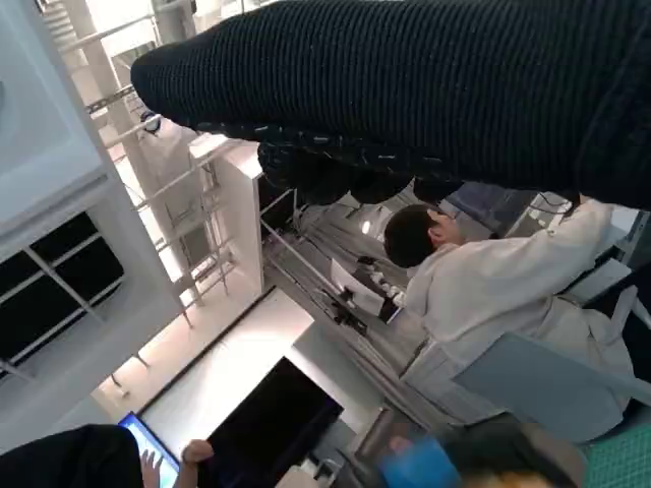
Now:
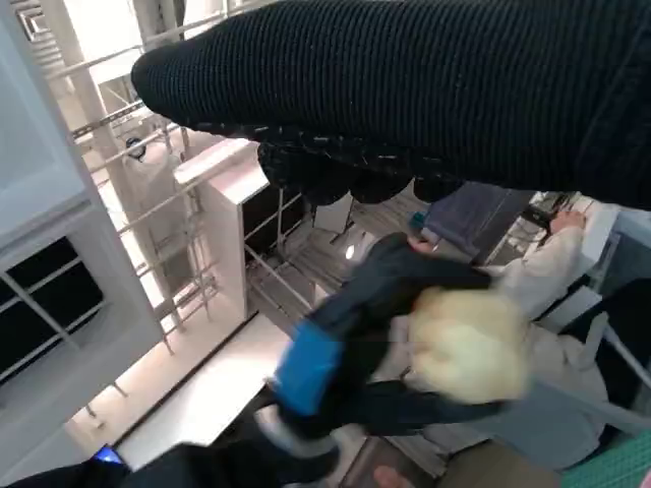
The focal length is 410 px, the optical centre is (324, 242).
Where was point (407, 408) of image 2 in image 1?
moved
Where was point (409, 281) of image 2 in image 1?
moved
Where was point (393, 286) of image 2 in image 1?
moved
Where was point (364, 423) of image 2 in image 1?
moved
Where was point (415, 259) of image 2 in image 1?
moved
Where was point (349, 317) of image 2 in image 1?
moved
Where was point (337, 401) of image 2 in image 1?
moved
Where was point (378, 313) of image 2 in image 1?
moved
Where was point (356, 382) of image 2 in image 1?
moved
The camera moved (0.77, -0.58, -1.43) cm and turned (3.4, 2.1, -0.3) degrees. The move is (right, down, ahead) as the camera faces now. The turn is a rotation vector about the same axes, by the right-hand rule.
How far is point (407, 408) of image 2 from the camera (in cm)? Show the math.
Match in image 1: it moved, so can't triangulate
Estimated depth ≈ 21.3 cm
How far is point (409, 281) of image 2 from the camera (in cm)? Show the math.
Match in image 1: it moved, so can't triangulate
Estimated depth ≈ 19.0 cm
